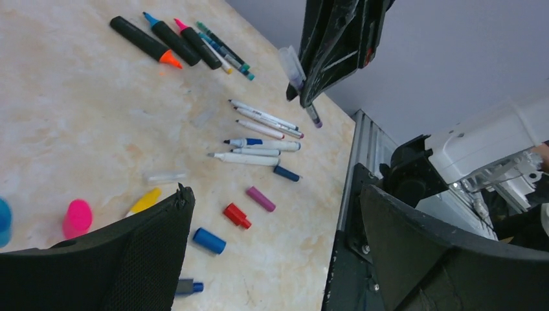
After a 1.9 cm push forward along its pointing axis, is the end effector still shy of the blue cap at <204, 239>? (yes/no)
yes

fingertips—the white-barrelled pen at <245, 159> distance? Measure in cm. Leave out the unit.
22.8

What lateral correction lines the TCP up with the blue cap at <204, 239>? Measure in cm.
7.3 to the left

